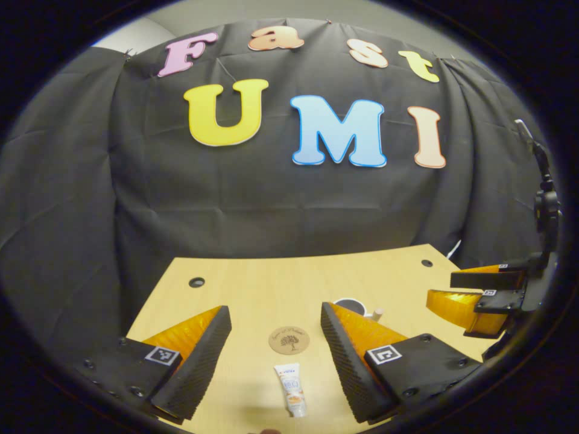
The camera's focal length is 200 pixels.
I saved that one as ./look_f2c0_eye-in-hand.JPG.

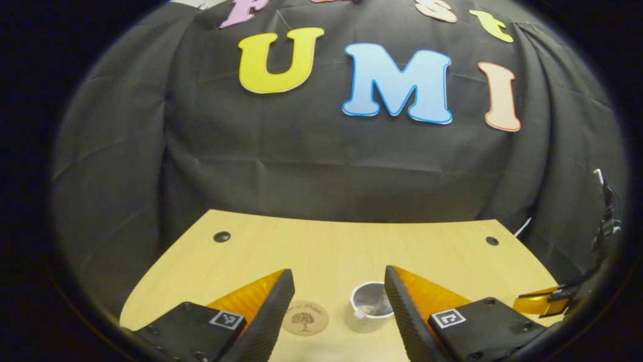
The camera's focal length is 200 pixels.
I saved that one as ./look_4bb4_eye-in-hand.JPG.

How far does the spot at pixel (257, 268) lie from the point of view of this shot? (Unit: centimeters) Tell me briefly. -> Roughly 41.3 cm from the viewpoint.
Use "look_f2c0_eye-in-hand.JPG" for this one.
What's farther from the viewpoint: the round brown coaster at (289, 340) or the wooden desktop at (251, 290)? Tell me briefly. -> The farther one is the wooden desktop.
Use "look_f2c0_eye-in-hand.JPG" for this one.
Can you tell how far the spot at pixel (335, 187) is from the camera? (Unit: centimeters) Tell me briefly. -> It's 71.8 cm away.
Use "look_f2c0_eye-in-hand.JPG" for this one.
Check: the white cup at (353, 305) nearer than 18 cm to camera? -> no
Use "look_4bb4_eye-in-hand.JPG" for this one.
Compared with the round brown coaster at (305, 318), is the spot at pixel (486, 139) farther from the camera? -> yes
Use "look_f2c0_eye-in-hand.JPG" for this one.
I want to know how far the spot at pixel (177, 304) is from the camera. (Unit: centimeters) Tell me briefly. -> Approximately 45.5 cm.
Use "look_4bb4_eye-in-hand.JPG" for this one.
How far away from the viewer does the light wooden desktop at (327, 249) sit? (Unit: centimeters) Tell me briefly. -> Approximately 48.2 cm.
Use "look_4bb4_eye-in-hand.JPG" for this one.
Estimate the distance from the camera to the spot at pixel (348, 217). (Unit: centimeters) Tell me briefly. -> Roughly 72.6 cm from the viewpoint.
